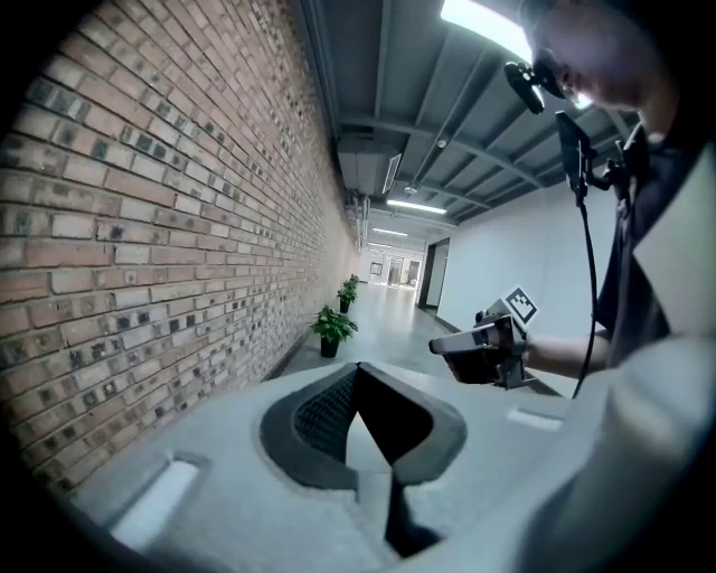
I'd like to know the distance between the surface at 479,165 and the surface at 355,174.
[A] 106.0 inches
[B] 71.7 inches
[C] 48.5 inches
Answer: B
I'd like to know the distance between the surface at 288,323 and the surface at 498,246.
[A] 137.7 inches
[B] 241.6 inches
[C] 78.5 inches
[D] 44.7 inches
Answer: A
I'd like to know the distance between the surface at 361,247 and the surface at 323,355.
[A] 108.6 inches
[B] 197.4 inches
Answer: A
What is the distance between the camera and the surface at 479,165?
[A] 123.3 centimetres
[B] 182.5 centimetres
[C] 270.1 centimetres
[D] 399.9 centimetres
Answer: B
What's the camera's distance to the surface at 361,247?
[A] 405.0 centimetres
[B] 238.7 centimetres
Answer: A
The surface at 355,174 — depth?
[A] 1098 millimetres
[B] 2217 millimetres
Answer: B
